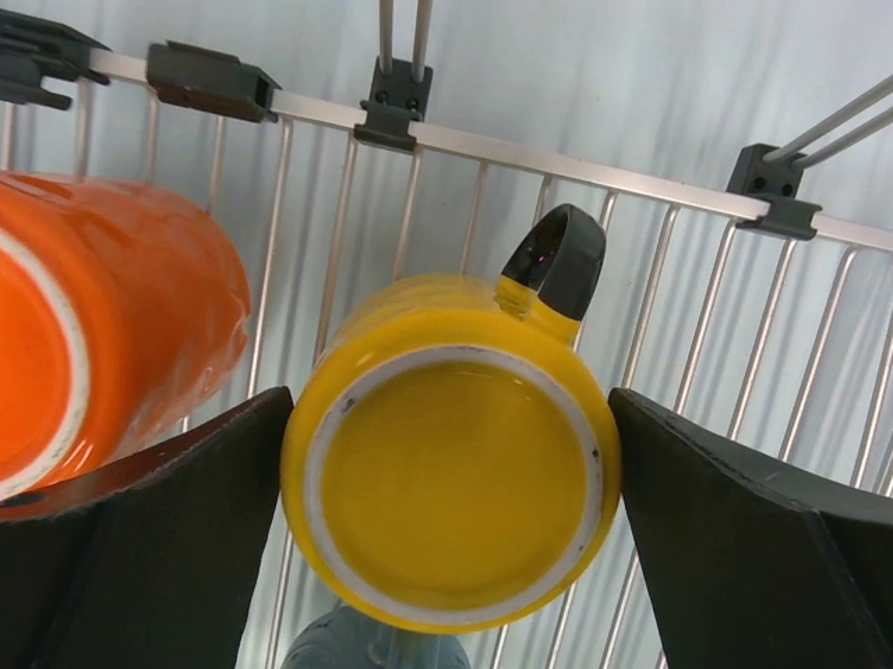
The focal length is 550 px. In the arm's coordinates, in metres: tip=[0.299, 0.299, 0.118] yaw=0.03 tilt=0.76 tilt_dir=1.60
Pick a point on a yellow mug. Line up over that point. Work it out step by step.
Yellow mug: pixel (454, 482)
Where the gripper would land: (448, 399)
Gap right in the picture ≈ 0.002 m
Gap up in the picture ≈ -0.014 m
Picture right, in the arm's axes = (cos(yaw), sin(yaw)) = (cos(0.03), sin(0.03)) = (1.000, 0.030)
Picture up, in the arm's axes = (-sin(yaw), cos(yaw)) = (-0.030, 1.000)
Move = gap right × picture right + gap up × picture up = 0.002 × (1.000, 0.030) + (-0.014) × (-0.030, 1.000) = (0.002, -0.014) m
Goal = tip + move = (0.299, 0.299) + (0.002, -0.014) = (0.301, 0.285) m
Distance to move = √(0.002² + (-0.014)²) = 0.014 m
Lined up before the move (within 0.02 m)? 0.014 < 0.02, so yes
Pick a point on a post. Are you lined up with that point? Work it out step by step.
Post: pixel (422, 42)
Where the gripper would land: (448, 399)
Gap right in the picture ≈ -0.007 m
Gap up in the picture ≈ 0.099 m
Picture right, in the arm's axes = (cos(yaw), sin(yaw)) = (cos(0.03), sin(0.03)) = (1.000, 0.030)
Picture up, in the arm's axes = (-sin(yaw), cos(yaw)) = (-0.030, 1.000)
Move = gap right × picture right + gap up × picture up = -0.007 × (1.000, 0.030) + 0.099 × (-0.030, 1.000) = (-0.010, 0.099) m
Goal = tip + move = (0.299, 0.299) + (-0.010, 0.099) = (0.289, 0.398) m
Distance to move = √((-0.010)² + 0.099²) = 0.100 m
Lined up (within 0.02 m)? 0.100 ≥ 0.02, so no
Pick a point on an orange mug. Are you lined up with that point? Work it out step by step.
Orange mug: pixel (98, 321)
Where the gripper would land: (448, 399)
Gap right in the picture ≈ -0.077 m
Gap up in the picture ≈ 0.025 m
Picture right, in the arm's axes = (cos(yaw), sin(yaw)) = (cos(0.03), sin(0.03)) = (1.000, 0.030)
Picture up, in the arm's axes = (-sin(yaw), cos(yaw)) = (-0.030, 1.000)
Move = gap right × picture right + gap up × picture up = -0.077 × (1.000, 0.030) + 0.025 × (-0.030, 1.000) = (-0.078, 0.023) m
Goal = tip + move = (0.299, 0.299) + (-0.078, 0.023) = (0.221, 0.322) m
Distance to move = √((-0.078)² + 0.023²) = 0.081 m
Lined up (within 0.02 m)? 0.081 ≥ 0.02, so no
